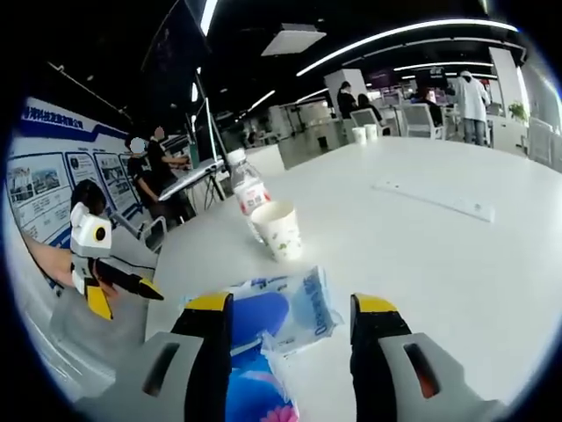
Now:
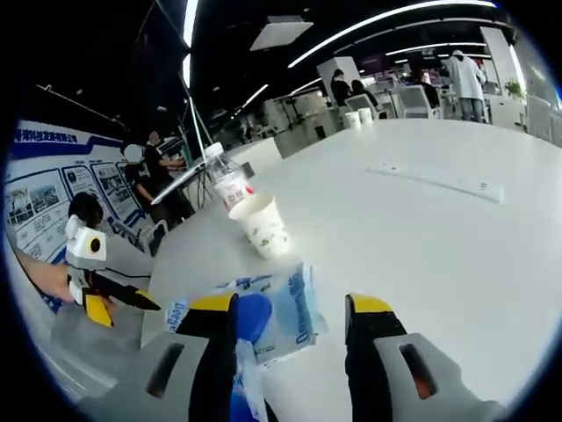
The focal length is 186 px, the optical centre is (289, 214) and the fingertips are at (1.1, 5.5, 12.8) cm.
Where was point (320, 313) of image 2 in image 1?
[335, 310]
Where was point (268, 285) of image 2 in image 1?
[284, 285]
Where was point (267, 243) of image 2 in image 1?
[284, 247]
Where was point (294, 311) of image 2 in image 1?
[311, 308]
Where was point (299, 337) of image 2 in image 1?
[317, 329]
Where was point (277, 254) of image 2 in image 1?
[291, 258]
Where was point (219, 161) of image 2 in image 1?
[247, 167]
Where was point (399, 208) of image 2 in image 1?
[401, 223]
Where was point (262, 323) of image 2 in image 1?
[280, 318]
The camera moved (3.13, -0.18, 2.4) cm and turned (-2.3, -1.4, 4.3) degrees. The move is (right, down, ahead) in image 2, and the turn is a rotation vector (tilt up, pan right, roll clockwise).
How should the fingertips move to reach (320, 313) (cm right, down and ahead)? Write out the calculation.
Match in image 1: (335, 310)
Lens distortion: too large to triangulate
Depth ≈ 14.8 cm
Right of the camera ≈ 2.8 cm
Down from the camera ≈ 8.9 cm
From the fingertips = (right, down, depth) - fingertips = (2.8, 8.9, 14.8) - (1.1, 5.5, 12.8) = (1.7, 3.4, 2.0) cm
Would closing now pinch that exact spot? no
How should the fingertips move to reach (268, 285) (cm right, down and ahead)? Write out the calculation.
Match in image 1: (284, 285)
Lens distortion: small
Without the rotation = (284, 285) rotated by (2.3, 1.4, -4.3) degrees = (294, 277)
Disparity in x = 294 - 268 = 26 px
Pixels from centre = 294 - 289 = 5 px
Depth = (focal length · move right - pixels from centre · move ahead) / disparity = (186 · 3.13 - 5 · 2.4) / 26 = (582.18 - 12) / 26 = 570.18 / 26 = 21.9 cm
Right of the camera ≈ -2.7 cm
Down from the camera ≈ 8.8 cm
From the fingertips = (right, down, depth) - fingertips = (-2.7, 8.8, 21.9) - (1.1, 5.5, 12.8) = (-3.8, 3.3, 9.1) cm
Would closing now pinch that exact spot? no
